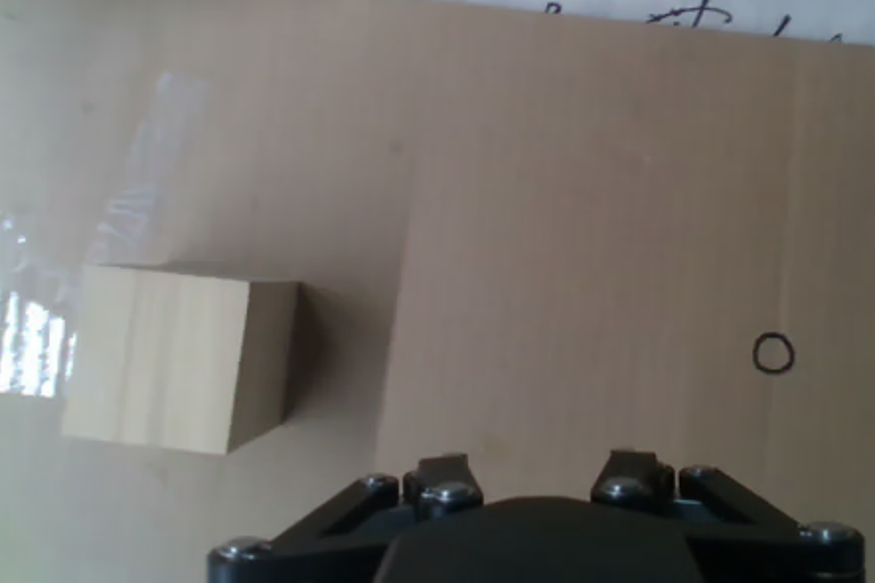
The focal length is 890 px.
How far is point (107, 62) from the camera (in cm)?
39.2
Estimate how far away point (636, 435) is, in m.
0.36
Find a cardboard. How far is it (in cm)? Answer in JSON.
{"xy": [676, 190], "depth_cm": 36.8}
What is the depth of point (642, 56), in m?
0.37
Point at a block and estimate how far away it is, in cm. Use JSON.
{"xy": [184, 334], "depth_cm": 31.9}
